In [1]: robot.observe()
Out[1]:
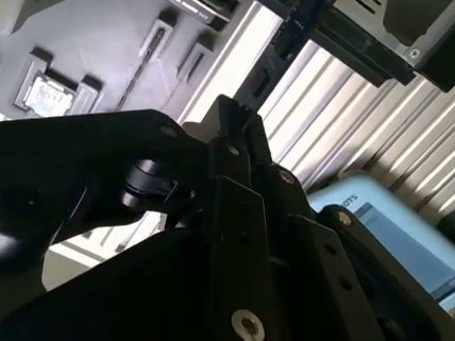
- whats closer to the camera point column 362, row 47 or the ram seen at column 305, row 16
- The ram seen at column 305, row 16
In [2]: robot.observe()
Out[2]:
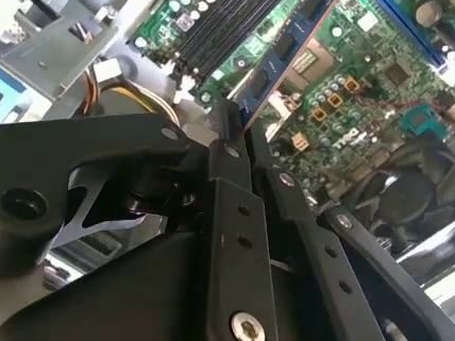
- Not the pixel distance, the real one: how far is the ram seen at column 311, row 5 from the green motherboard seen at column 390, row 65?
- 0.239 metres
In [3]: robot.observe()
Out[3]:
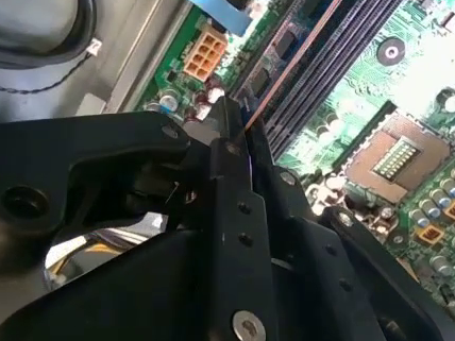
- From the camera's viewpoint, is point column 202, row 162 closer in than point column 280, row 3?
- Yes
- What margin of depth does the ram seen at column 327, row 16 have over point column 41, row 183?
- 0.059 metres
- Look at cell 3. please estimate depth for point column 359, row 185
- 0.207 metres
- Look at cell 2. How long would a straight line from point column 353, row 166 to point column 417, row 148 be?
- 0.082 metres
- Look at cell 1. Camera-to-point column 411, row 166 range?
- 0.421 metres
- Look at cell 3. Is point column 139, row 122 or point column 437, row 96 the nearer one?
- Point column 139, row 122
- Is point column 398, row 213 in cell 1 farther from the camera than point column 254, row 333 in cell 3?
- Yes
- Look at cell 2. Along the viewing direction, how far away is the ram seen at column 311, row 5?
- 0.140 metres
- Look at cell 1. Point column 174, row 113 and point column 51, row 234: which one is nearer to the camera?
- Point column 51, row 234
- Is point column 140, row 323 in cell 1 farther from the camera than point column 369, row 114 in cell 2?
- No
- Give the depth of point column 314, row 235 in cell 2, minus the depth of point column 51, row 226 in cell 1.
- 0.024 metres
